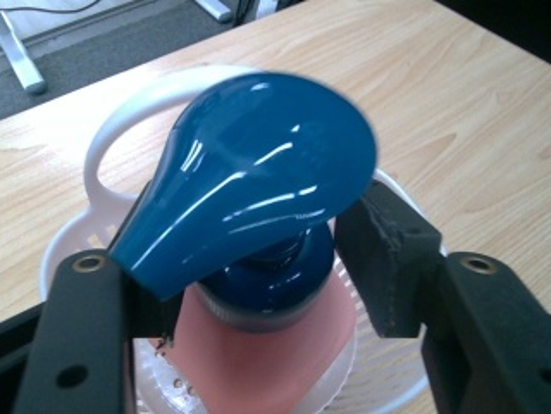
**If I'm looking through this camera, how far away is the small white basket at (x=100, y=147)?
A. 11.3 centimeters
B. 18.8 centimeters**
A

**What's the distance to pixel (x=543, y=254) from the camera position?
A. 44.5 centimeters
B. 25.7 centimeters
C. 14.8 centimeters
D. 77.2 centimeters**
B

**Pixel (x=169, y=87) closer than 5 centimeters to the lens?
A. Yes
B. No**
B

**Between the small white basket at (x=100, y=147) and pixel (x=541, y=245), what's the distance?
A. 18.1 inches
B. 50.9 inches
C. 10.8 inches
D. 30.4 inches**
C

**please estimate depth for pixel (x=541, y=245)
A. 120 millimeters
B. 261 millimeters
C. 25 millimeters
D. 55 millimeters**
B

